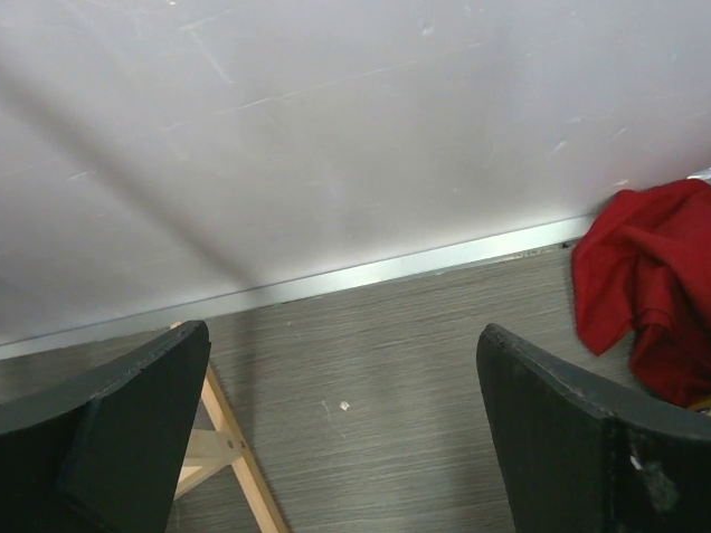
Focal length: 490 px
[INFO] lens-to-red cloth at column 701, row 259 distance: 13.8 in
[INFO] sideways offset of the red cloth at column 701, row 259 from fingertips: Right: 10.3 in
